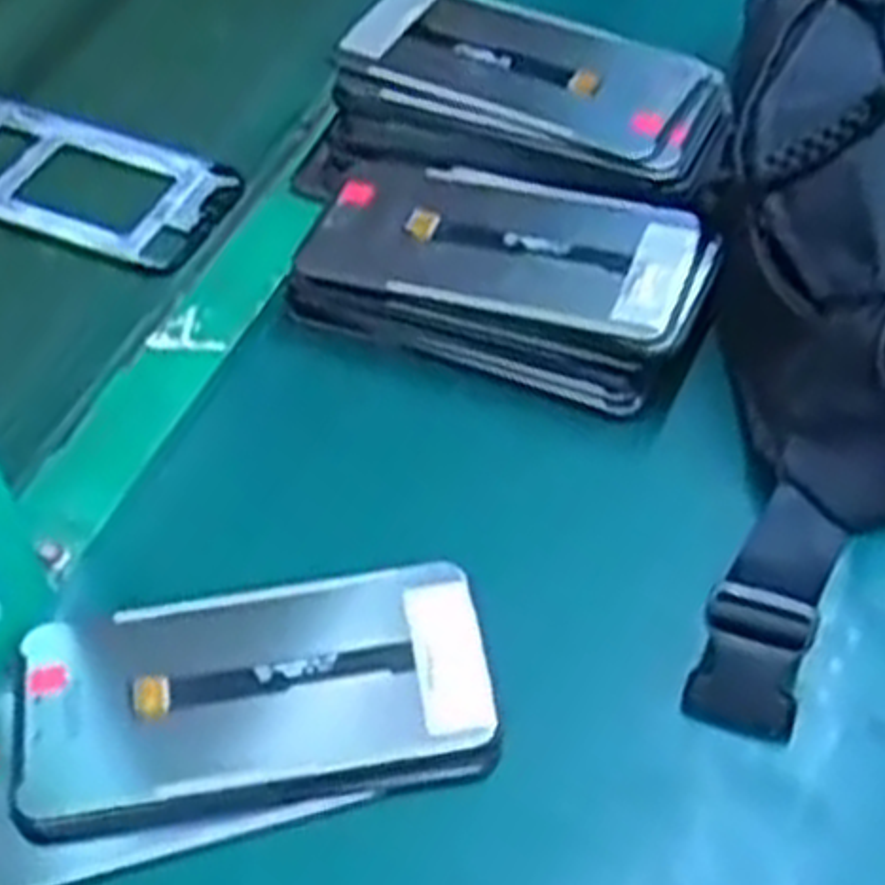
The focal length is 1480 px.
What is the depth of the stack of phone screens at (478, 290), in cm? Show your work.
Edges: (323, 211), (703, 332)
True size: about 16.4 cm
Size in pixels = sqrt((703 - 323)^2 + (332 - 211)^2) = 399 px
Distance from the camera = focal length * true size / size in pixels = 1480 * 16.4 / 399 = 60.8 cm
